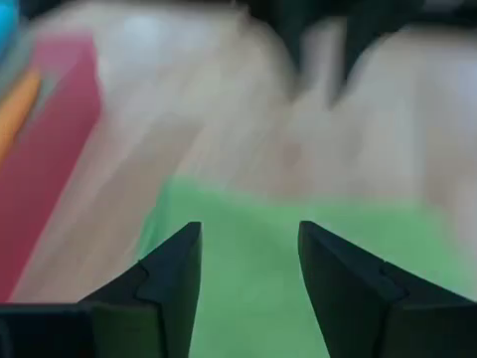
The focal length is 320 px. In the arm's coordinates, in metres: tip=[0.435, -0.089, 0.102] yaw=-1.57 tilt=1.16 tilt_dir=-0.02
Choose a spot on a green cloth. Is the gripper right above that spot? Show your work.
Green cloth: at (255, 321)
Where the gripper would land: (235, 347)
Error right in the picture ≈ 0.013 m
Error up in the picture ≈ 0.014 m
Picture right, in the arm's axes = (cos(yaw), sin(yaw)) = (cos(-1.57), sin(-1.57)) = (0.001, -1.000)
Picture up, in the arm's axes = (-sin(yaw), cos(yaw)) = (1.000, 0.001)
Move = error right * picture right + error up * picture up = 0.013 * (0.001, -1.000) + 0.014 * (1.000, 0.001) = (0.014, -0.013) m
Goal = tip + move = (0.435, -0.089) + (0.014, -0.013) = (0.449, -0.102) m
Distance to move = sqrt(0.014^2 + (-0.013)^2) = 0.019 m
Lined up (within 0.02 m)? 0.019 < 0.02, so yes
